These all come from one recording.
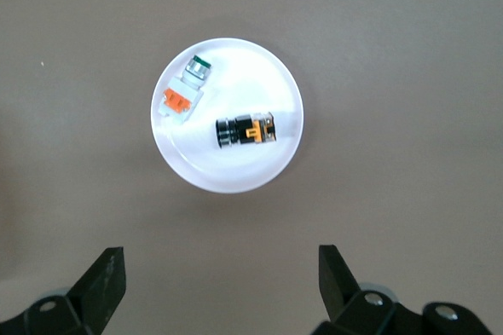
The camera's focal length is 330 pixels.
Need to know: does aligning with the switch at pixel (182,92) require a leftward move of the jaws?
yes
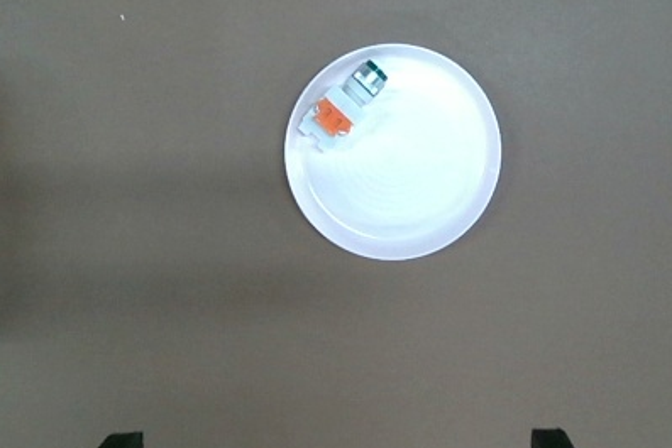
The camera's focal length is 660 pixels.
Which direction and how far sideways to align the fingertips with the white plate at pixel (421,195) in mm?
right 49 millimetres
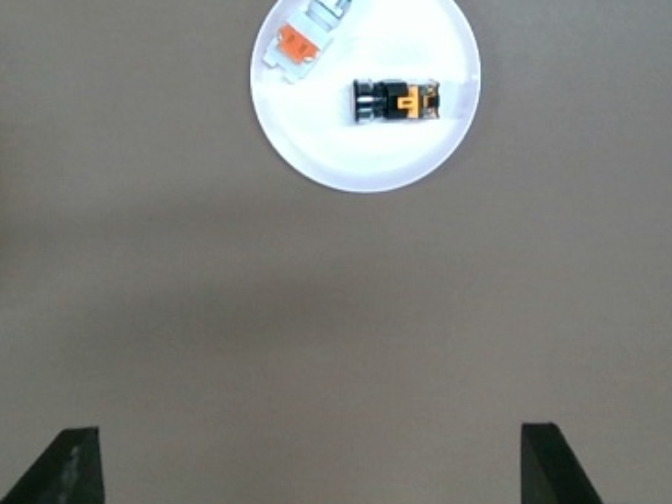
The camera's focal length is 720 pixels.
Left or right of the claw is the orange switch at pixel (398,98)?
right
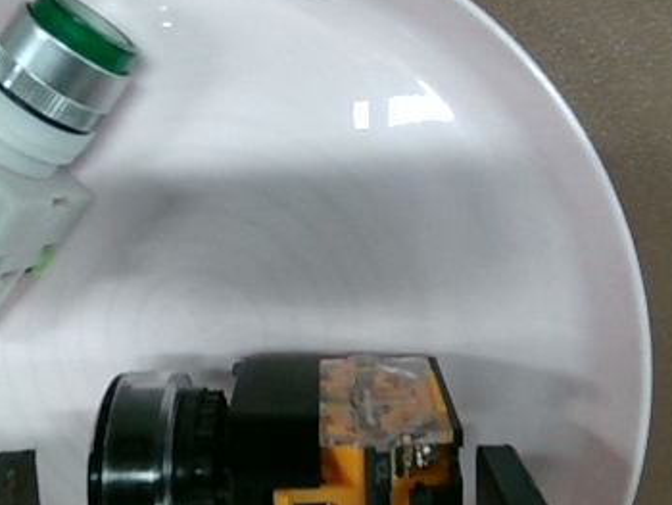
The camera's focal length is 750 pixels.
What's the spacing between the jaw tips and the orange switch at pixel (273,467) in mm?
34 millimetres
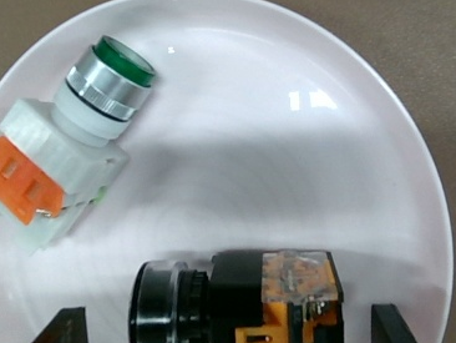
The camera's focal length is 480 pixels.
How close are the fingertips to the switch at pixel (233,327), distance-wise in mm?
16 millimetres
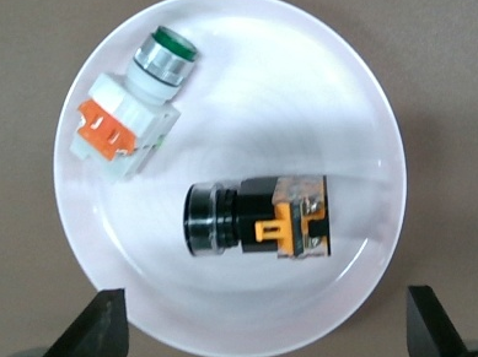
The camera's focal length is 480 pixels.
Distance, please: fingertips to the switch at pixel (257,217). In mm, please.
54 millimetres
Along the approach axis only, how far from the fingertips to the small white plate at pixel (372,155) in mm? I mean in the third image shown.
437 millimetres
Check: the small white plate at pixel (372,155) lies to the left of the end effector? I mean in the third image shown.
no
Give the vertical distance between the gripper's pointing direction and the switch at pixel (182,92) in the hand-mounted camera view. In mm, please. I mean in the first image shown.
up 79 millimetres
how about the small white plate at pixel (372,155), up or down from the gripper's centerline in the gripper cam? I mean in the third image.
up
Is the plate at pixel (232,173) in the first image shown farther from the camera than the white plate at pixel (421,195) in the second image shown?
no
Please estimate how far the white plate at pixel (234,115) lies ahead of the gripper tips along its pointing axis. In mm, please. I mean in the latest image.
94 millimetres
